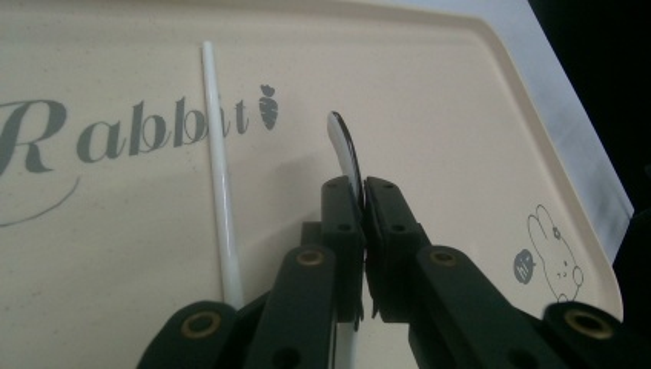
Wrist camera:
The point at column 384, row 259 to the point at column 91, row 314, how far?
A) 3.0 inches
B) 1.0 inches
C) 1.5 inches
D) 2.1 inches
A

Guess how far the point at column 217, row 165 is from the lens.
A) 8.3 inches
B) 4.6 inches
B

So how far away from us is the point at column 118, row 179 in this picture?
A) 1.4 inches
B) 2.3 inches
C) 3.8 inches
C

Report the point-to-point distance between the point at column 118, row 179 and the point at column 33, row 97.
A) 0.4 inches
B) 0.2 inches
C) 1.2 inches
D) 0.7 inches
C

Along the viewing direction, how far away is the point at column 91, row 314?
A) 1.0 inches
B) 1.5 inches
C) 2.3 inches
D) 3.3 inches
D

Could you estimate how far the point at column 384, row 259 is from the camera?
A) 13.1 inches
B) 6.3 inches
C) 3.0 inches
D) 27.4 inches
C

